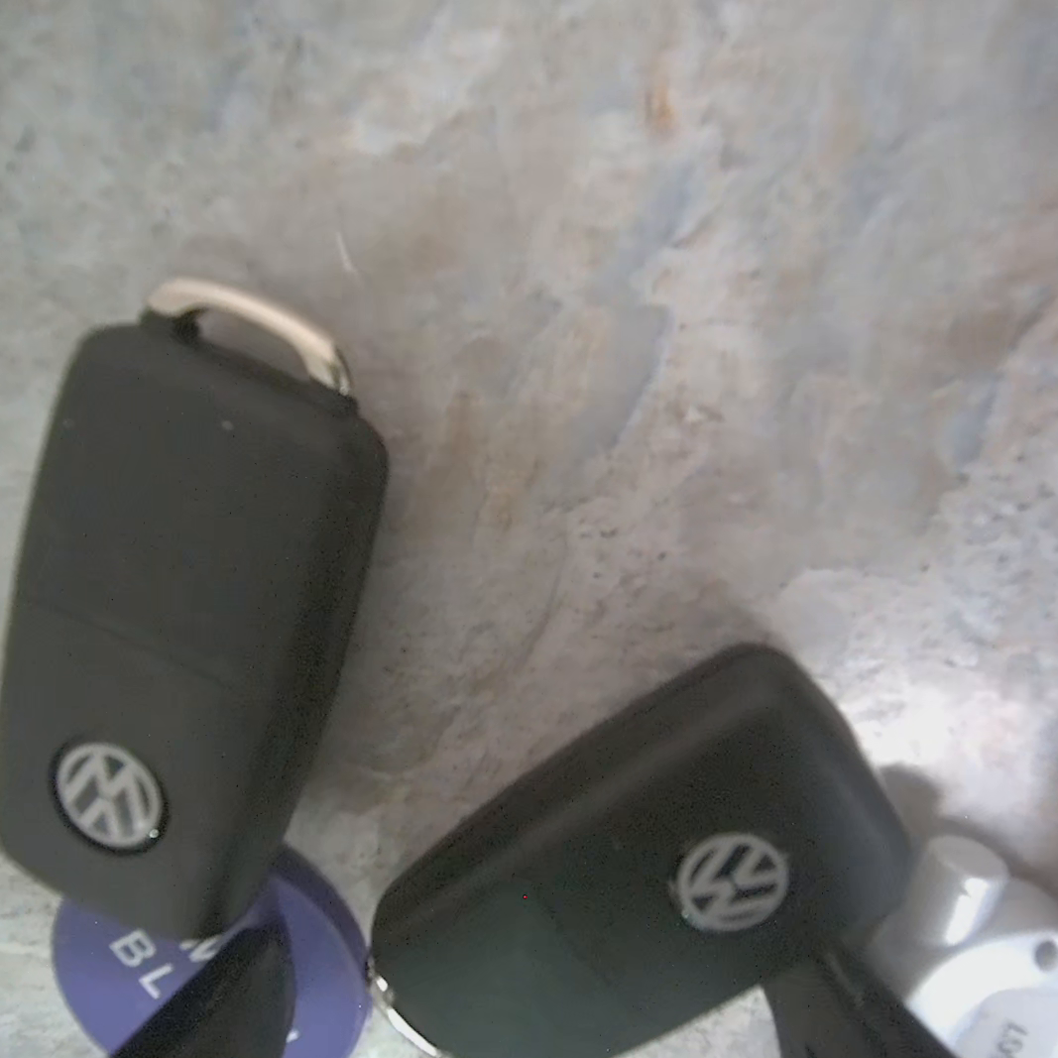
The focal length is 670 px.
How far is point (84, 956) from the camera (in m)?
0.09
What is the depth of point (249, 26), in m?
0.06
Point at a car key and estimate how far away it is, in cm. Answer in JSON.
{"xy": [641, 875], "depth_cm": 7.1}
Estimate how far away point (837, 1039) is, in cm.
7.7
